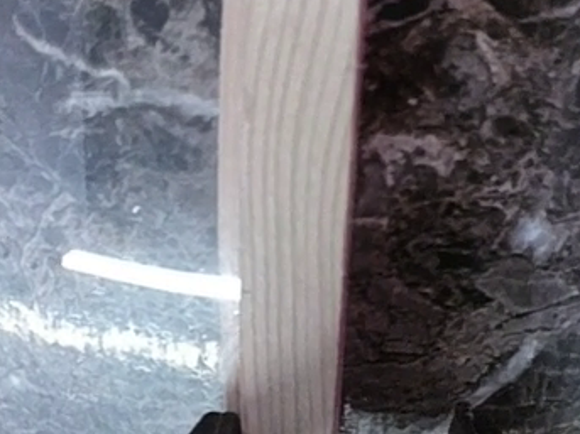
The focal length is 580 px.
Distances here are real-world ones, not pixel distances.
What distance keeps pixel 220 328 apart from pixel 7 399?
0.062m

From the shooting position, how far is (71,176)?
10.1 centimetres

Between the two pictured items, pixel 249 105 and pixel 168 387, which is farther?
pixel 168 387

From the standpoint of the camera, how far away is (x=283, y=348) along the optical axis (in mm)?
87

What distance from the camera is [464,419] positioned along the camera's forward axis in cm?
9.4

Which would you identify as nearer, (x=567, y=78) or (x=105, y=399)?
(x=567, y=78)

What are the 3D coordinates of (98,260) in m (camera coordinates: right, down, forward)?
(-0.036, 0.009, 0.105)

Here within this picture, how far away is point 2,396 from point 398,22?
0.118m

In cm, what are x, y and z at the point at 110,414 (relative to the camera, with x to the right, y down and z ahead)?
(-3.9, 4.3, 11.7)

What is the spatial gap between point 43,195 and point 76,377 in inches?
1.58

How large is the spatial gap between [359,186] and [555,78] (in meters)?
0.036

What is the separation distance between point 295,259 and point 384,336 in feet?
0.095

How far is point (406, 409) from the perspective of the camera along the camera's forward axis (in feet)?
0.345

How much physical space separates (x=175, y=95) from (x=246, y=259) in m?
0.030

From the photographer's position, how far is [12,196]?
105 mm

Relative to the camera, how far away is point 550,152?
0.282ft

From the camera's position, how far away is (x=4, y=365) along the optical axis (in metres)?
0.119

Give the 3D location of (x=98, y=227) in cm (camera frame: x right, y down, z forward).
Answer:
(-3.5, 0.2, 10.3)

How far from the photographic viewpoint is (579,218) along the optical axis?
3.49 inches

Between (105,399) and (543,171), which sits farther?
(105,399)

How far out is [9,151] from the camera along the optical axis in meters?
0.102
